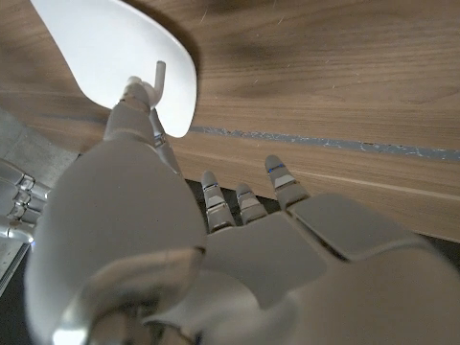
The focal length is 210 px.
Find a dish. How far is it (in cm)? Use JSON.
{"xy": [113, 43], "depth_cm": 27.0}
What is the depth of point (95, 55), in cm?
29.7
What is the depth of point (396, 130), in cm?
24.4
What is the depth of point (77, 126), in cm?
63.1
